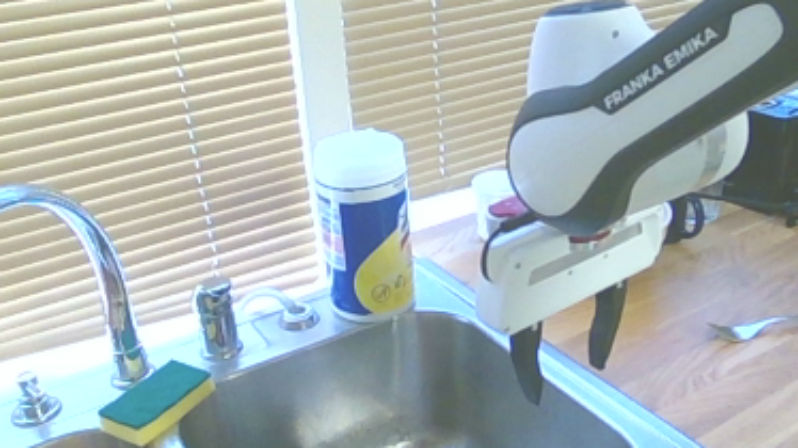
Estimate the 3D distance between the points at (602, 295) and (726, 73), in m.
0.370
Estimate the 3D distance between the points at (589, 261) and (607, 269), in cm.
2.7
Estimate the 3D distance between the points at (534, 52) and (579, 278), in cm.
20.2
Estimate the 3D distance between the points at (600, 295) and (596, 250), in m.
0.070
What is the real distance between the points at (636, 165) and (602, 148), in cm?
2.3
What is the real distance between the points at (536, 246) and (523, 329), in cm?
8.1
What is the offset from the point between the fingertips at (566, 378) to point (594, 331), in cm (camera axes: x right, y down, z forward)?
2.9, -4.2, 1.1
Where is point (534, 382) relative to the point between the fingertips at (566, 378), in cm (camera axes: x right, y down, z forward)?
-3.7, -0.6, -4.4
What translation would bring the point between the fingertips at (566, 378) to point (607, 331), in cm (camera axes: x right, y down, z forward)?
3.7, -4.5, -0.4
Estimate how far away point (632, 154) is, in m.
0.500
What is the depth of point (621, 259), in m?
0.752
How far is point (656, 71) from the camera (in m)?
0.476
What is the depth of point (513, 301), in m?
0.687
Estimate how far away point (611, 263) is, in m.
0.745
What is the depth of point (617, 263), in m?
0.751
